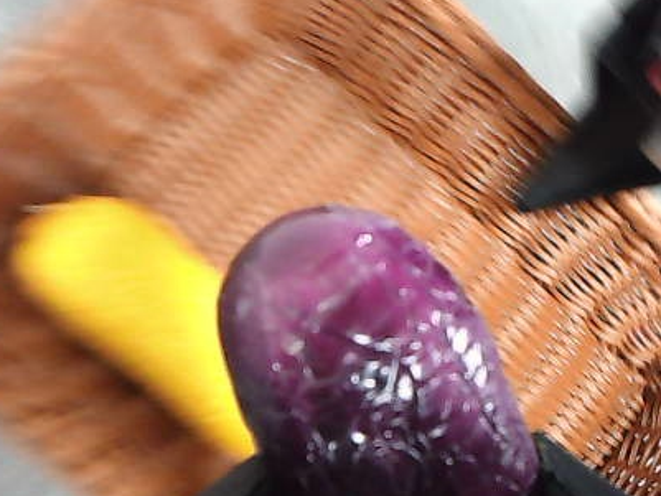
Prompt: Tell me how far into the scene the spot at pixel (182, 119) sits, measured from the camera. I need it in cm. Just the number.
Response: 33.5

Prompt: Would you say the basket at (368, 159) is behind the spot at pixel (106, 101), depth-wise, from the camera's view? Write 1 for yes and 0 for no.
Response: 1

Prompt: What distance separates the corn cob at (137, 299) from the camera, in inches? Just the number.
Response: 11.1

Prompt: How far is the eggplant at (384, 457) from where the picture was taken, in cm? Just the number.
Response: 9.7

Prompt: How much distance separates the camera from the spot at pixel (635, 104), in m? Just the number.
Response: 0.242

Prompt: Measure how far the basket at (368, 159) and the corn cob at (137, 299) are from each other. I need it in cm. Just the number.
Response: 12.6

